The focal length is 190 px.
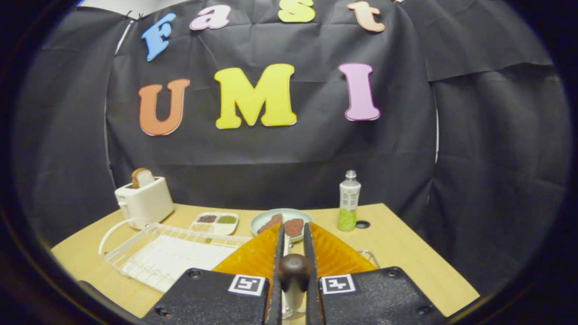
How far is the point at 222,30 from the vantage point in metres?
0.644

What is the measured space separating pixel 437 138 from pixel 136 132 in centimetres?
153.8

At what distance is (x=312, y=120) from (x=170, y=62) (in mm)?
784

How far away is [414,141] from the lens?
2.423 feet

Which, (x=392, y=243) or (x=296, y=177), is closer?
(x=392, y=243)

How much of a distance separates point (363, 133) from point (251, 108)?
0.480m

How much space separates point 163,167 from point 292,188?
0.622m

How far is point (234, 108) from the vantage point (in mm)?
726

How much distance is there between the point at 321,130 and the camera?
741mm

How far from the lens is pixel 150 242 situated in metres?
0.386

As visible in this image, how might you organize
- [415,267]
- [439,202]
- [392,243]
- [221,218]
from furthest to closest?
1. [439,202]
2. [221,218]
3. [392,243]
4. [415,267]

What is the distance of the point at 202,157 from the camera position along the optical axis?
0.757m

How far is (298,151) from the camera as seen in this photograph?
75.6cm

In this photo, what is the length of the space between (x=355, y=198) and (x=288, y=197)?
1.169 feet

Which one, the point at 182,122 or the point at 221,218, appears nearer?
the point at 221,218

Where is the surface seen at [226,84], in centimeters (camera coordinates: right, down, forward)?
(-26.8, -37.4, 70.7)

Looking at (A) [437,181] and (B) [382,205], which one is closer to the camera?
(B) [382,205]

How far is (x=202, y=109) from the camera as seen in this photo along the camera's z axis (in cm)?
72.2

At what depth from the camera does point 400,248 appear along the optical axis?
367mm

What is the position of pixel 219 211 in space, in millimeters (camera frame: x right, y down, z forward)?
(-274, 227, 692)

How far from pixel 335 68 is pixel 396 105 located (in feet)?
1.108

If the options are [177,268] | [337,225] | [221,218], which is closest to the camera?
[177,268]

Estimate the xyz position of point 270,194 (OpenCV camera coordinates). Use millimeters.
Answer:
(-77, 156, 786)
